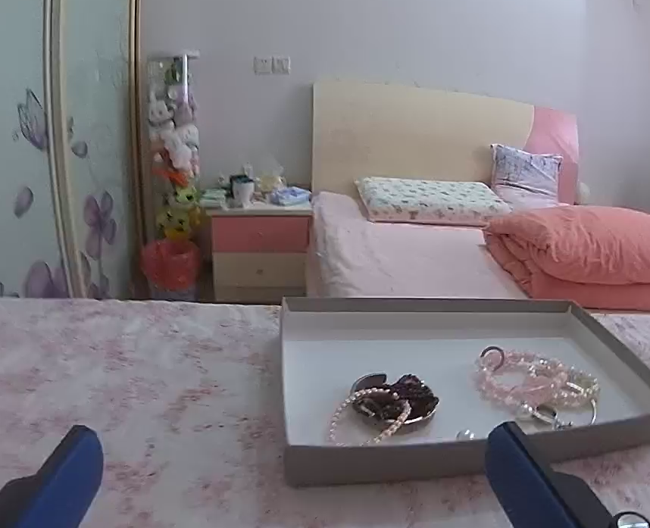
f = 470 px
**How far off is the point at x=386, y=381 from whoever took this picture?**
Depth: 372 millimeters.

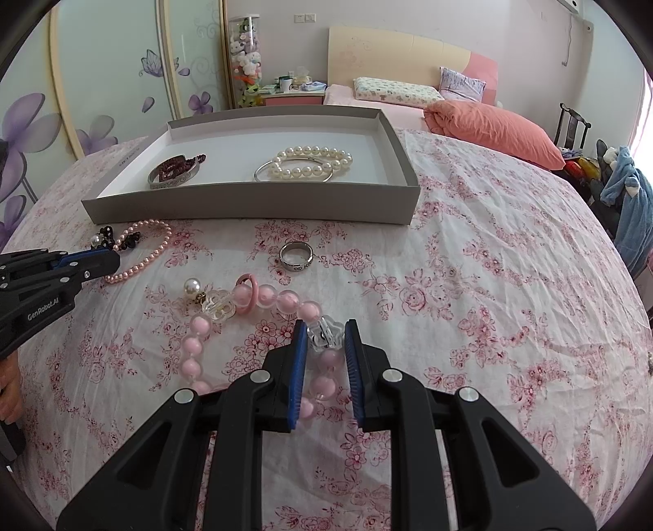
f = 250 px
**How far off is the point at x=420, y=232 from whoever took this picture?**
Depth: 179 millimeters.

